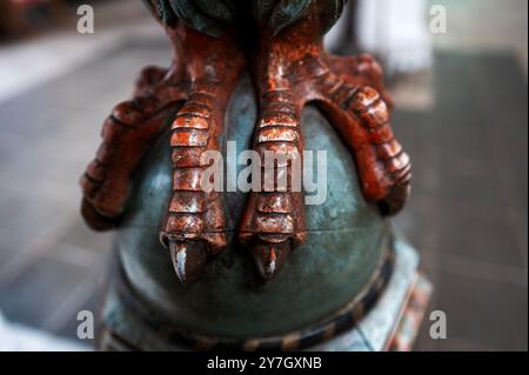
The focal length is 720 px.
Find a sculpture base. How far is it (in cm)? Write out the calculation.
Location: (363, 336)
Edge pixels: (100, 329), (427, 303)
Span in pixels = sqrt((427 - 100)^2 + (329 - 303)^2) = 328 px
Physical span: about 21.0 cm
Distance = focal length * physical span / span in pixels = 720 * 21.0 / 328 = 46.1 cm
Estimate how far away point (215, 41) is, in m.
0.42
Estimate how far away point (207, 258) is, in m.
0.40
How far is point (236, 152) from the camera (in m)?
0.41
